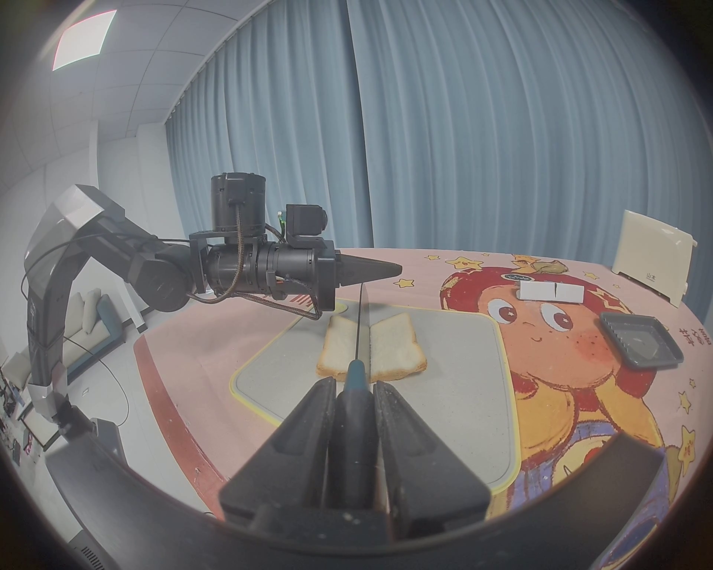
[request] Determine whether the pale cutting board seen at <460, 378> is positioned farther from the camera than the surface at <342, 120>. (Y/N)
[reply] N
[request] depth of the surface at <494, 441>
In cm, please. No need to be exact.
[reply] 9 centimetres
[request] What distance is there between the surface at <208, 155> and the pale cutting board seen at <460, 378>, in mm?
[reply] 2492 millimetres
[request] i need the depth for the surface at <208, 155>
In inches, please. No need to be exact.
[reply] 57 inches
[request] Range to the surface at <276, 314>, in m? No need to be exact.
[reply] 0.29 metres
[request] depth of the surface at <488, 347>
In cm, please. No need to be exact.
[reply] 17 centimetres
